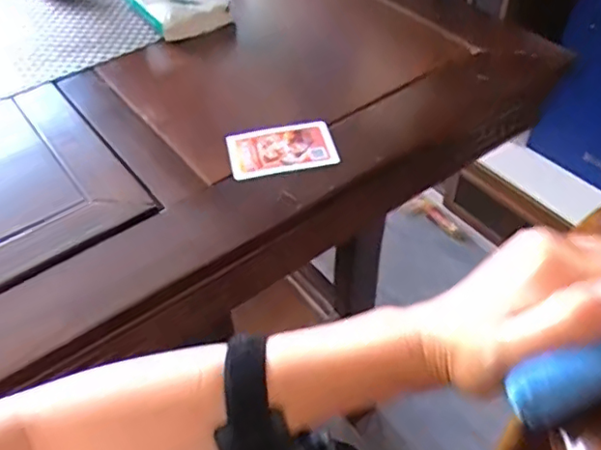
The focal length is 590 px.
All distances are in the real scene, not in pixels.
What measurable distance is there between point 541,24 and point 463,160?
68.7 cm

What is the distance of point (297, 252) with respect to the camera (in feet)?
1.641

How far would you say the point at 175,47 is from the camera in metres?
0.639

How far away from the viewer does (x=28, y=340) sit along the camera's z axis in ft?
1.227

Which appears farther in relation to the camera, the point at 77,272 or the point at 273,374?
the point at 77,272

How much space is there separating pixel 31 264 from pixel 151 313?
0.308 feet

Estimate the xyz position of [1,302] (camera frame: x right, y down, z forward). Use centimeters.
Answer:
(-20.5, 5.3, 40.2)

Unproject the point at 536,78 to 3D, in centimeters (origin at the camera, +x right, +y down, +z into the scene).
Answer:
(23.0, -14.2, 57.0)

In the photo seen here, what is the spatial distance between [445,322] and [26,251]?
30.1 cm

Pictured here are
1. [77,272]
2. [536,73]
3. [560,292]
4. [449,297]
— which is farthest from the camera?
[536,73]

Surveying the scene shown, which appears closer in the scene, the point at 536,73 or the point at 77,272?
the point at 77,272

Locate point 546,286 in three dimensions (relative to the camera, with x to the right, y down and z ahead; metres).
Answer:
(0.103, 0.026, 0.246)

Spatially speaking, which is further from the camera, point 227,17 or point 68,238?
point 227,17

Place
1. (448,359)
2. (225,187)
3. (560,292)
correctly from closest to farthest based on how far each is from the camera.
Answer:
(560,292) < (448,359) < (225,187)

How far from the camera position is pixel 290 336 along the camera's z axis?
316 mm

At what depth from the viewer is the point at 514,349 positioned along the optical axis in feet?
0.791

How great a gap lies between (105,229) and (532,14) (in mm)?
983

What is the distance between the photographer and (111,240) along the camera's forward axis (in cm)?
44.0

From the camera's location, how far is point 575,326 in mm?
228

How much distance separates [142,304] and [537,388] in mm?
269

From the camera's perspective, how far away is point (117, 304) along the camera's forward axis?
0.401 metres

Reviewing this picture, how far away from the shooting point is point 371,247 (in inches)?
27.45

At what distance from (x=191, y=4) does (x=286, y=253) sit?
31.0 centimetres
